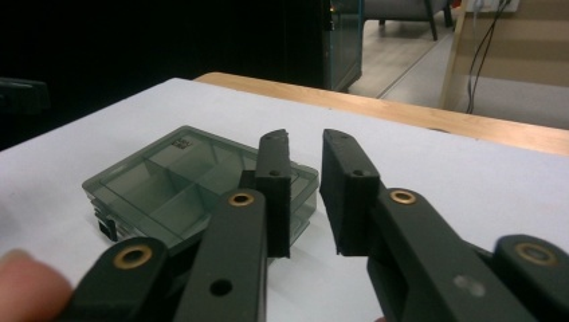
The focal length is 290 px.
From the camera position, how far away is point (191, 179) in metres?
0.30

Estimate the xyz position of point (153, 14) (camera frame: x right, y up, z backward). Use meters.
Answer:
(-0.417, 0.470, -0.927)

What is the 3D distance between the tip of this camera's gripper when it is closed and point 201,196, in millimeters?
195

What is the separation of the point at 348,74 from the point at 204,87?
1.59 metres

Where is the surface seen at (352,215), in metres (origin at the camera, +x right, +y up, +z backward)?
(0.018, -0.014, -0.076)

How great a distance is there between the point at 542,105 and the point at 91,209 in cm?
218.9

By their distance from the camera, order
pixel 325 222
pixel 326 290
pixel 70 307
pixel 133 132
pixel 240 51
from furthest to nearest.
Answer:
pixel 240 51 > pixel 133 132 > pixel 325 222 > pixel 326 290 > pixel 70 307

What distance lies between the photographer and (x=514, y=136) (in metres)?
0.38

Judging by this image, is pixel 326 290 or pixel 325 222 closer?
pixel 326 290

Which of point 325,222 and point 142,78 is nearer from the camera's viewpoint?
point 325,222

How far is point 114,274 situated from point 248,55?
1.40 metres

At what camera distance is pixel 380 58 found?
2.67m

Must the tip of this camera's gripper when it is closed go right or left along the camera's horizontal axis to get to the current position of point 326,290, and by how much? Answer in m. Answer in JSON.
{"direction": "right", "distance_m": 0.024}

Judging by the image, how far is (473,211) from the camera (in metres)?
0.27

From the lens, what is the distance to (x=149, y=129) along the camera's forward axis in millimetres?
469

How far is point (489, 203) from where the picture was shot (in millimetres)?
269

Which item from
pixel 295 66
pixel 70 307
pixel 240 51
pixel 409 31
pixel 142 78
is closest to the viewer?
pixel 70 307

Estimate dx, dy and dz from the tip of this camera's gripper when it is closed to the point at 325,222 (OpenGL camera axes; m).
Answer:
(0.030, -0.051, -0.163)

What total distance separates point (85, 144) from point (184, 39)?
2.402 feet

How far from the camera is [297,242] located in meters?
0.26

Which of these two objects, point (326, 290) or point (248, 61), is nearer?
point (326, 290)

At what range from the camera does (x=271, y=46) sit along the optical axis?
1.40 metres

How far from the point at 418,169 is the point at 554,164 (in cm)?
13.5

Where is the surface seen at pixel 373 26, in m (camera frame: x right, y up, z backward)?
(1.136, 1.706, -3.678)

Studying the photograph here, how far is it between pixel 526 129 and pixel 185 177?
1.437 feet

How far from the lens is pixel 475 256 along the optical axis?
52mm

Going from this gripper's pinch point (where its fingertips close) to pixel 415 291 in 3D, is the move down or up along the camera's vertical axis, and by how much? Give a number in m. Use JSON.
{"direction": "down", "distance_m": 0.017}
